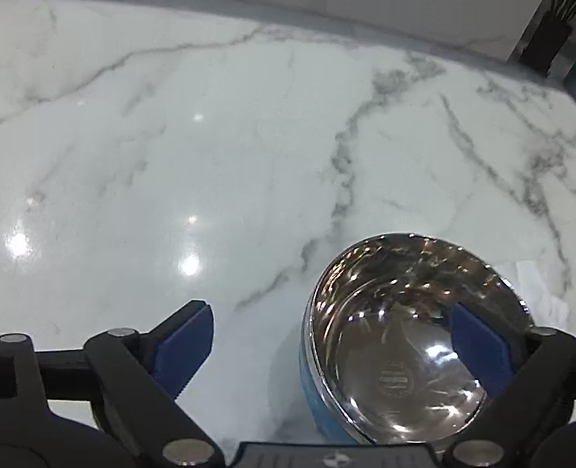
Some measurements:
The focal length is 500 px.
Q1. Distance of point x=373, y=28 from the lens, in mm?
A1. Estimated at 1463 mm.

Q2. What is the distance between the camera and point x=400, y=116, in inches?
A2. It's roughly 18.1 in from the lens.

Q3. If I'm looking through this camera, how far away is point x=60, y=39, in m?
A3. 0.406 m from the camera.

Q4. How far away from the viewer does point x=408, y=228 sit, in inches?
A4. About 14.5 in.

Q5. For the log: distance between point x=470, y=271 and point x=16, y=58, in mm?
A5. The distance is about 404 mm.

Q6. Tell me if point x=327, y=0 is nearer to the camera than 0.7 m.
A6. no

